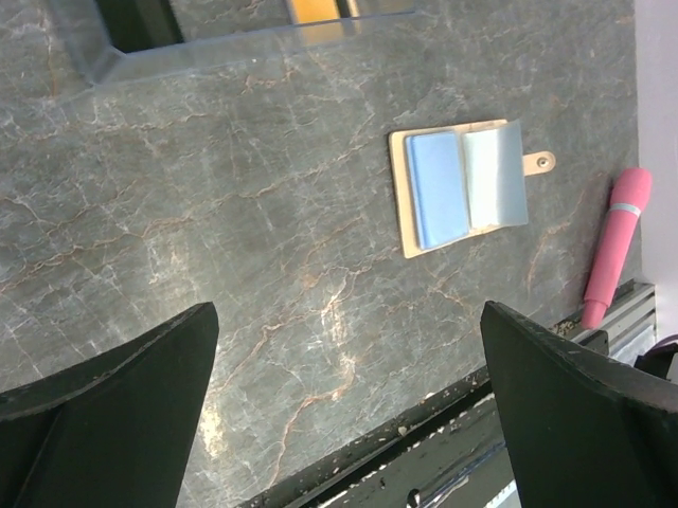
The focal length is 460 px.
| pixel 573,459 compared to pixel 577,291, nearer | pixel 573,459 |
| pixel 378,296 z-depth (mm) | 372 |
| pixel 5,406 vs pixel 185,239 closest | pixel 5,406 |
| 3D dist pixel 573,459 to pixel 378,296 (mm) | 285 |
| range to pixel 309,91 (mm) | 324 |
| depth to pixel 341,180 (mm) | 343 |
